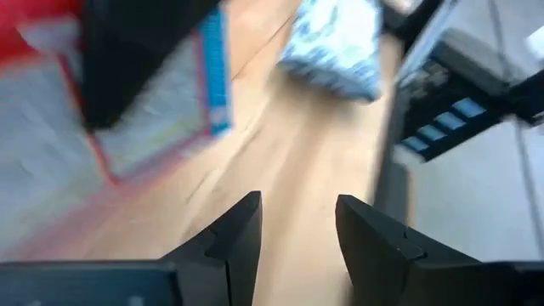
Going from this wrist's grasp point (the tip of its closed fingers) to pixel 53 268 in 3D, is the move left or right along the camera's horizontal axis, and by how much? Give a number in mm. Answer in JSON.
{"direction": "left", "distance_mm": 38}

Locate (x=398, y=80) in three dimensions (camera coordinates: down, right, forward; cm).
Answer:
(-11.6, 19.0, 42.1)

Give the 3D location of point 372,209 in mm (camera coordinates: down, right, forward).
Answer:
(18, 32, 89)

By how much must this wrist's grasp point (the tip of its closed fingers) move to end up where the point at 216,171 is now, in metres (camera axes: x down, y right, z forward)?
(-0.005, -0.061, 0.132)

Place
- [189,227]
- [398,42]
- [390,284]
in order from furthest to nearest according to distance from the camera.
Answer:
[398,42] → [189,227] → [390,284]

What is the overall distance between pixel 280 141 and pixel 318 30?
0.147 m

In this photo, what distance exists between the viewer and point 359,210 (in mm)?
88

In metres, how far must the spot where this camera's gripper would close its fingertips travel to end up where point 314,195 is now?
0.161

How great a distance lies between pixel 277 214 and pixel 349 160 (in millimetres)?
113

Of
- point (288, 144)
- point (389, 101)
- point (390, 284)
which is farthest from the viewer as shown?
point (389, 101)

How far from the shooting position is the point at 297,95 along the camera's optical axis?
324 mm

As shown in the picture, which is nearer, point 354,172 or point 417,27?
point 354,172

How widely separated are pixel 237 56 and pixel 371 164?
7.82 inches

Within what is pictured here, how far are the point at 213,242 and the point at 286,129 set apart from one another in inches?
9.21

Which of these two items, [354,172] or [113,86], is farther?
[354,172]

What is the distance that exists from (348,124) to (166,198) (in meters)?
0.221

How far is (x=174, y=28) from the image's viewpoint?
104mm

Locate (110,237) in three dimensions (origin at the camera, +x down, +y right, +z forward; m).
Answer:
(0.057, -0.114, 0.189)

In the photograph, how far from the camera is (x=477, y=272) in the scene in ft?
0.134

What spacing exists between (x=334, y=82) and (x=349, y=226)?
0.873 feet

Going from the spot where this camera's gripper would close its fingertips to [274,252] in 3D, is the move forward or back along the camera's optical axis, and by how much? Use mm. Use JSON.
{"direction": "forward", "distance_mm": 117}

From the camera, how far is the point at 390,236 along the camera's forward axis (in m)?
0.069

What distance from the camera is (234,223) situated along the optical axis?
0.252 feet

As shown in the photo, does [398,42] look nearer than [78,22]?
No

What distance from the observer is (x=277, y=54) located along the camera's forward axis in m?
0.347

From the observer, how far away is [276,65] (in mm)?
336

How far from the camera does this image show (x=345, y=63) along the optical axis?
30.6 cm
